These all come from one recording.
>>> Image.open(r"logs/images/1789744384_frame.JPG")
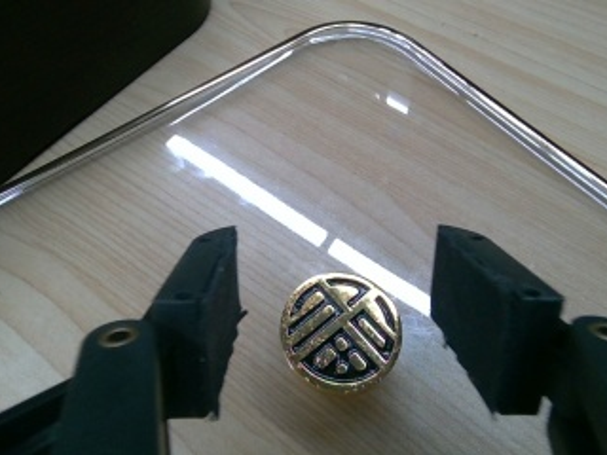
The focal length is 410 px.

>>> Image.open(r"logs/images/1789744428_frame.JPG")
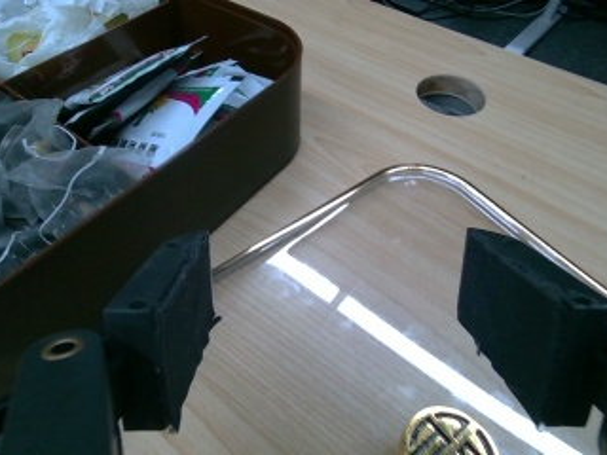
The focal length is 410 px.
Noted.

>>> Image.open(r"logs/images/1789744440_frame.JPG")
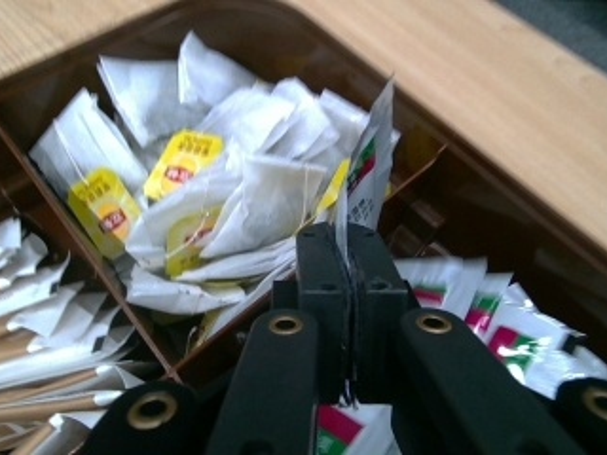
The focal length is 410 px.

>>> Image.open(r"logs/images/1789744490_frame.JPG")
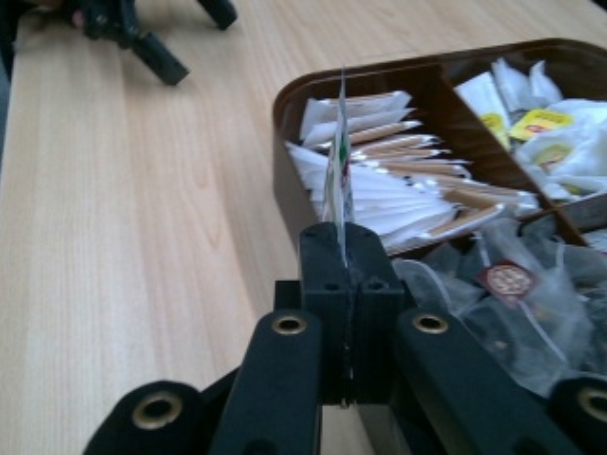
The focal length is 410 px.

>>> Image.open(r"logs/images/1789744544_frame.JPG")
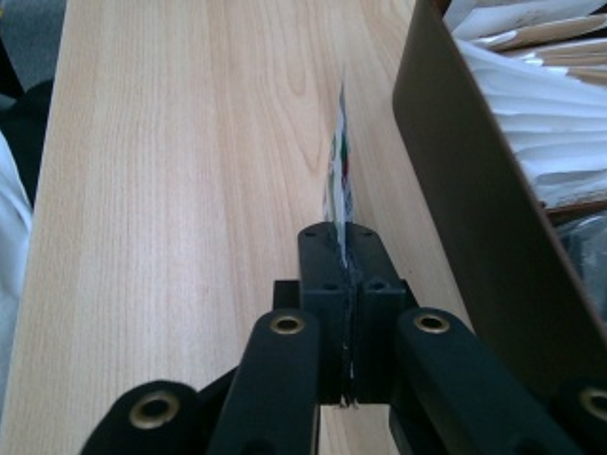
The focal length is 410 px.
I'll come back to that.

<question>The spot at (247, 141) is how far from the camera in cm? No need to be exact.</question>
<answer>about 20 centimetres</answer>
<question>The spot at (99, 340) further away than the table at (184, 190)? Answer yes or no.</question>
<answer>no</answer>
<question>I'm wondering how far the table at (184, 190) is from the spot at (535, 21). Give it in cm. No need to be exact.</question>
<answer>about 17 centimetres</answer>
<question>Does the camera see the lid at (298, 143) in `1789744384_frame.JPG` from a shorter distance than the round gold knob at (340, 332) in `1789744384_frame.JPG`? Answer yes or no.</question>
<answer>no</answer>
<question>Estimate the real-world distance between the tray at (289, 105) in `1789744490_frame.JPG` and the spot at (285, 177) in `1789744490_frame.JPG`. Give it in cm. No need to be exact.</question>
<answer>about 5 centimetres</answer>
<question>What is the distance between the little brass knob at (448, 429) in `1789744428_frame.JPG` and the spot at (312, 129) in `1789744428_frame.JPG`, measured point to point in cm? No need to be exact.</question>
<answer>about 20 centimetres</answer>
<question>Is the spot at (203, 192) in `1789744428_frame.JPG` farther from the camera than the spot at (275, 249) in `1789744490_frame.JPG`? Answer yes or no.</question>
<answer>no</answer>
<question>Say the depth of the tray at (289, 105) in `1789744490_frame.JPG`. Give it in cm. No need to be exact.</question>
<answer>about 24 centimetres</answer>
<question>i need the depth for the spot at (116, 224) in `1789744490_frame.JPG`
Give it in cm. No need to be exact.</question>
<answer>about 25 centimetres</answer>
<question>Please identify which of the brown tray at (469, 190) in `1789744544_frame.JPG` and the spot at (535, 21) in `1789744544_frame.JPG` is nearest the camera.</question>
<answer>the brown tray at (469, 190) in `1789744544_frame.JPG`</answer>
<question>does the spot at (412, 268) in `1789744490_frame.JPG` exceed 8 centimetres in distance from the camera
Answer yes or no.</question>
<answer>yes</answer>
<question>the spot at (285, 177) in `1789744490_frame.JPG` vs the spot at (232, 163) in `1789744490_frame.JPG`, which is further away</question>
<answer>the spot at (232, 163) in `1789744490_frame.JPG`</answer>
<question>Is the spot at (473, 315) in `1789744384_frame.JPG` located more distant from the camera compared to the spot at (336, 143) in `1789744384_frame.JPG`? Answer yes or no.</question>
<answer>no</answer>
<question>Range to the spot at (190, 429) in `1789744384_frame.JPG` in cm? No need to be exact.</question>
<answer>about 12 centimetres</answer>
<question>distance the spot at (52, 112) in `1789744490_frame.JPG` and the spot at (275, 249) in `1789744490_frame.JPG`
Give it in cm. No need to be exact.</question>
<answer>about 21 centimetres</answer>
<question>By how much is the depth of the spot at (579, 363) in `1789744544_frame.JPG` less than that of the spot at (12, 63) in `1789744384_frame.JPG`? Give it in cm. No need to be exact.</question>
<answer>4 centimetres</answer>
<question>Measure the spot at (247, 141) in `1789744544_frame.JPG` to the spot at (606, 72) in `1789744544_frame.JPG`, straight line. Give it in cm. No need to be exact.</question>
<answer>about 15 centimetres</answer>
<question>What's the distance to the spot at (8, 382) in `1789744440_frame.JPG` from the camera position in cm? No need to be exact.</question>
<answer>about 12 centimetres</answer>
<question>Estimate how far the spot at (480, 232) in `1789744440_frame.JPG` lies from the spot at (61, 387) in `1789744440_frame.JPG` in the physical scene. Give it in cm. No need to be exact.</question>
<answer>about 16 centimetres</answer>
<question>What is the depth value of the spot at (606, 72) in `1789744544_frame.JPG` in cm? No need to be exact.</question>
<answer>about 16 centimetres</answer>
